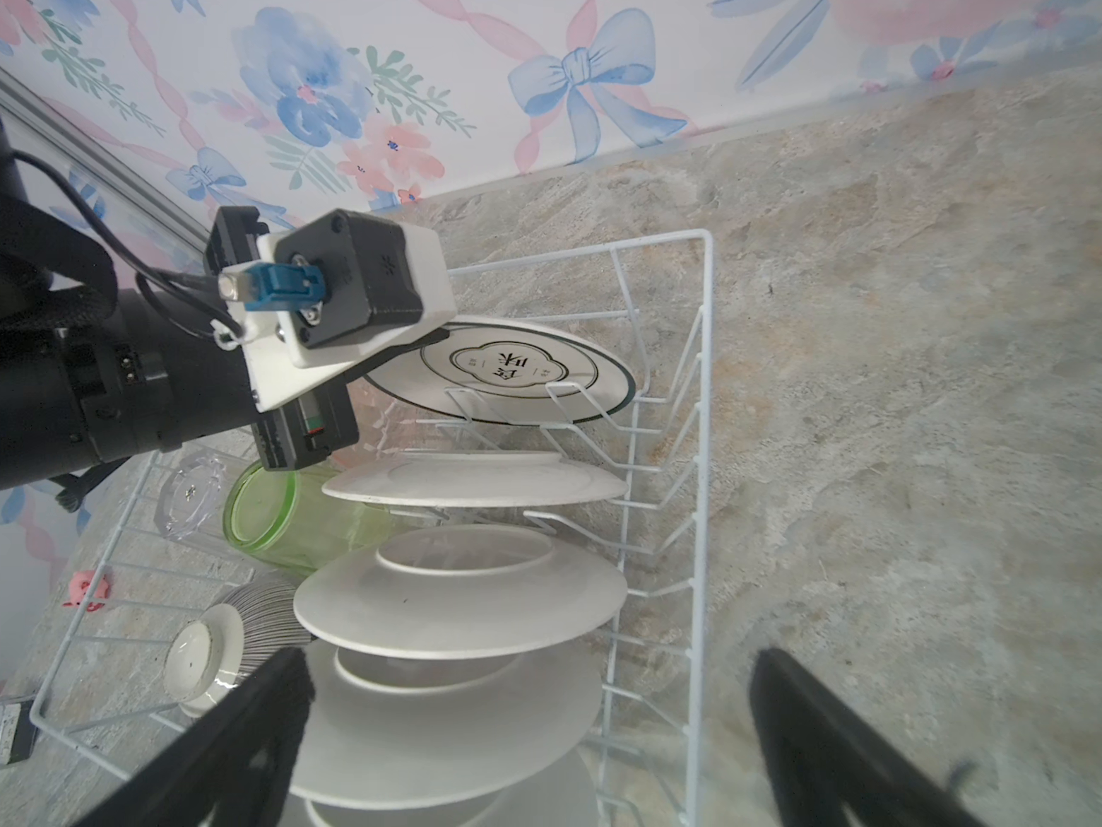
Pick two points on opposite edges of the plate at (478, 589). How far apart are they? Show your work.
Physical span ≈ 16.4 cm
Opposite edges: (294, 600), (625, 583)
Apparent span = √((625 − 294)² + (600 − 583)²) = 331 px
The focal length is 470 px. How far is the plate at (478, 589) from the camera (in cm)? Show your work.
Distance from the camera = focal length × physical span / apparent span = 470 × 16.4 / 331 = 23.3 cm
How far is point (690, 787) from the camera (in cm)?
17.1
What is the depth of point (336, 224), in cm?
12.9
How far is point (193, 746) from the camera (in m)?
0.068
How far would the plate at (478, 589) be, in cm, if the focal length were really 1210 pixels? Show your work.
Distance from the camera = focal length × physical span / apparent span = 1210 × 16.4 / 331 = 60.0 cm
